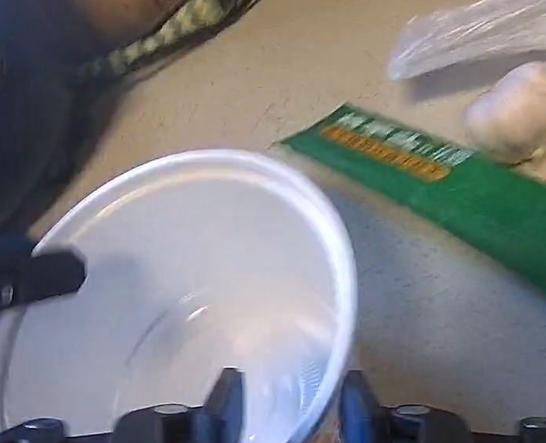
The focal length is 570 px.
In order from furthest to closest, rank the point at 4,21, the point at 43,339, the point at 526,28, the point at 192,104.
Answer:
the point at 192,104
the point at 4,21
the point at 526,28
the point at 43,339

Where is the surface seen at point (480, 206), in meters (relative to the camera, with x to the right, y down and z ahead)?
(0.087, -0.007, 0.234)

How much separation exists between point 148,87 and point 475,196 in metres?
0.279

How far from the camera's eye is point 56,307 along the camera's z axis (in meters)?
0.209

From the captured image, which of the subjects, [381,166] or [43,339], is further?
[381,166]

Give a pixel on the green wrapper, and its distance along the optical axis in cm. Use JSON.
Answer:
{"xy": [533, 240], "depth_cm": 21.7}

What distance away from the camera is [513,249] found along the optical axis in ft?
0.723

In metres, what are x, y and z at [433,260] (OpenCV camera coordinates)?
(0.071, 0.017, 0.252)

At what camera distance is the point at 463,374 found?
0.709ft

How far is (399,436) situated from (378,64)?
289 mm

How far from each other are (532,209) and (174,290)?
147 millimetres

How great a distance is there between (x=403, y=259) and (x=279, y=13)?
0.245 meters

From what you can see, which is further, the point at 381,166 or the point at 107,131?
the point at 107,131

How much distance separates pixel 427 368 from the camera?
0.224m

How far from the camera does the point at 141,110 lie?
1.357 ft

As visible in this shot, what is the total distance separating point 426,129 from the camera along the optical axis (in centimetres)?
29.8

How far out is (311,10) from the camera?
1.339 feet

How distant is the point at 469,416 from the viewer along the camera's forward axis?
206 millimetres
